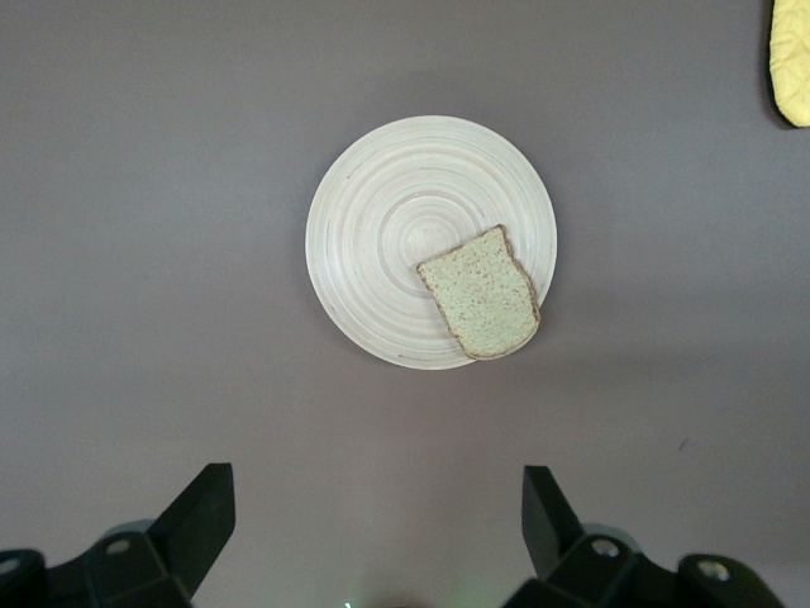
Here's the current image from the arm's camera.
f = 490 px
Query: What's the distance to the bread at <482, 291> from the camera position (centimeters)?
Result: 58.3
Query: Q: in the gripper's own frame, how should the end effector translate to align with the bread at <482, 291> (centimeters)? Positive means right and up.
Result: 9.7, 4.6
